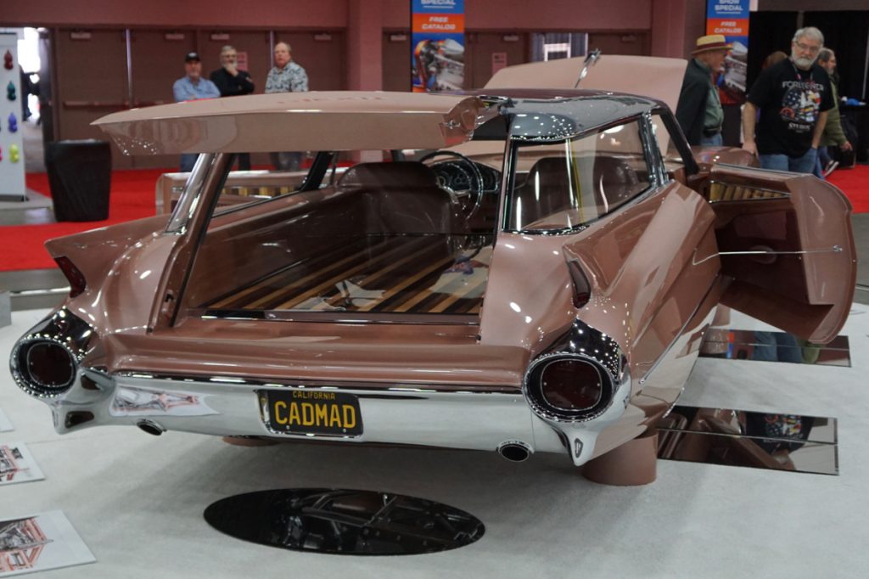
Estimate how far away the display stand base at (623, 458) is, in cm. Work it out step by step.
Edge pixels: (583, 476), (658, 437)
Actual size ≈ 28.5 cm
Apparent size = √((658 − 583)² + (476 − 437)²) = 85 px
Focal length ≈ 1030 px
Distance = focal length × actual size ÷ apparent size = 1030 × 28.5 ÷ 85 = 345.4 cm
